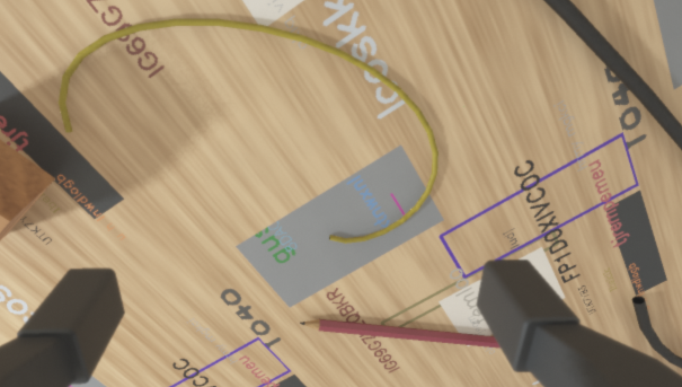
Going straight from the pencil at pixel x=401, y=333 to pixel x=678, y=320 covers 19 centimetres.
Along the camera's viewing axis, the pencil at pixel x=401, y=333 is 28 centimetres out.
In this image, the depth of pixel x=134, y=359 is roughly 26 centimetres.
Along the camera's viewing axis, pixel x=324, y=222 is 24 centimetres out.
